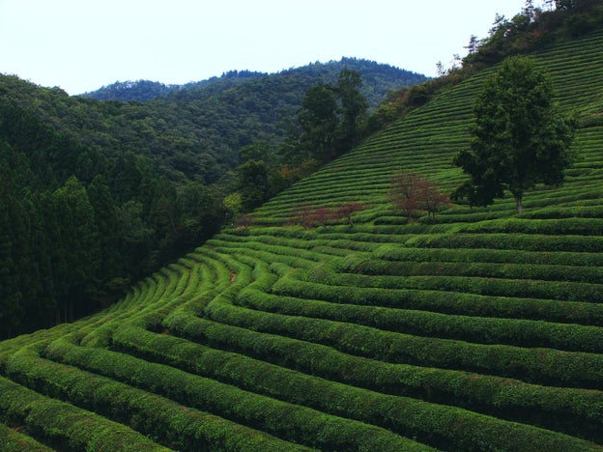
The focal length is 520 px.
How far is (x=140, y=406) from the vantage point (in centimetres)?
2000

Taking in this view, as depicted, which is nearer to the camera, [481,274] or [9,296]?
[481,274]

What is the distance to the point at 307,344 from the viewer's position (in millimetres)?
21999

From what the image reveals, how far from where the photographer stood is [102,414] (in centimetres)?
2118

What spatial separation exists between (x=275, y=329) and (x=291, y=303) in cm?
251

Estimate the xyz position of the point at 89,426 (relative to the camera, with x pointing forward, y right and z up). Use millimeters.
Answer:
(19244, -7764, -7341)

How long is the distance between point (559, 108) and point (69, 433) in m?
31.1

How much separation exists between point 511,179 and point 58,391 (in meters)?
27.2

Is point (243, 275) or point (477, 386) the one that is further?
point (243, 275)

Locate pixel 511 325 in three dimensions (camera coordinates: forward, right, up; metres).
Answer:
(19.01, 7.68, -3.66)

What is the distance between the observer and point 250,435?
16992mm

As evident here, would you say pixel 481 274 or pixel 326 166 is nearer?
pixel 481 274

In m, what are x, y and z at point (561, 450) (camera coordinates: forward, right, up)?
(13.23, 6.63, -5.72)

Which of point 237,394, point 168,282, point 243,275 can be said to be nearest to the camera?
point 237,394

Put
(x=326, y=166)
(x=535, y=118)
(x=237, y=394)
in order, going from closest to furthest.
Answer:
(x=237, y=394) < (x=535, y=118) < (x=326, y=166)

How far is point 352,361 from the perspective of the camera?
19.9 metres

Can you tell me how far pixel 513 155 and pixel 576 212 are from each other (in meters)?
5.85

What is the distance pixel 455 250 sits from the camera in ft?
89.4

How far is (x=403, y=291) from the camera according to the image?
24284 mm

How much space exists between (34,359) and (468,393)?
20.4 metres

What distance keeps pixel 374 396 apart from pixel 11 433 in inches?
534

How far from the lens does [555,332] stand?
58.7 ft

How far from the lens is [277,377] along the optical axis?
65.9 feet
